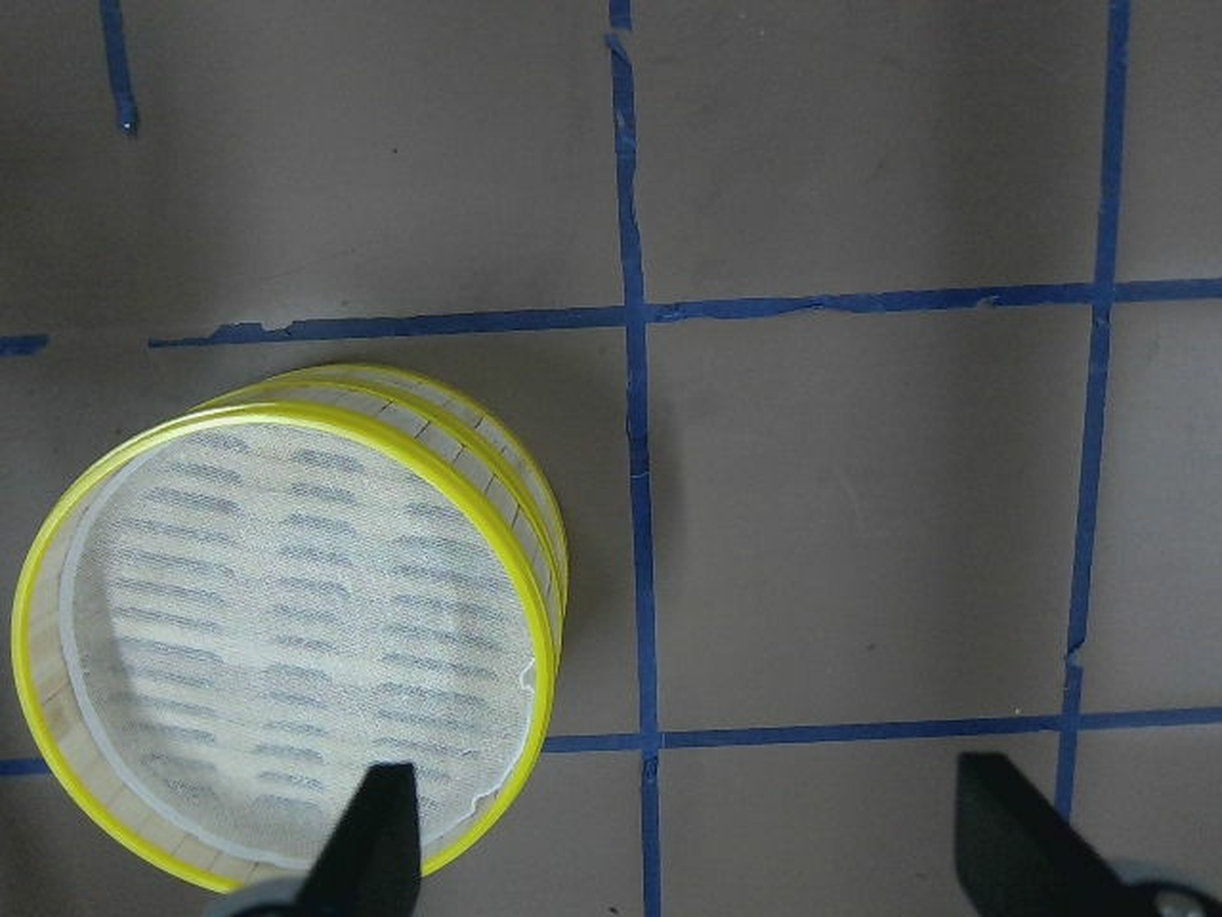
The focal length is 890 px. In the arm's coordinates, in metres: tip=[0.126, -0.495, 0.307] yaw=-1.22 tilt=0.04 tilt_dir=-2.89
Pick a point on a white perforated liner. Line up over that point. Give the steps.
White perforated liner: pixel (287, 616)
Going straight down, the gripper lands at: (641, 477)
Offset right in the image ~ -0.161 m
Offset up in the image ~ -0.044 m
Image right, in the arm's axes = (cos(yaw), sin(yaw)) = (cos(-1.22), sin(-1.22)) = (0.344, -0.939)
Image up, in the arm's axes = (-sin(yaw), cos(yaw)) = (0.939, 0.344)
Move = offset right * image right + offset up * image up = -0.161 * (0.344, -0.939) + (-0.044) * (0.939, 0.344) = (-0.097, 0.136) m
Goal = tip + move = (0.126, -0.495) + (-0.097, 0.136) = (0.029, -0.359) m
Length of the move = sqrt((-0.097)**2 + 0.136**2) = 0.167 m
Lined up already (within 0.02 m)? 0.167 >= 0.02, so no
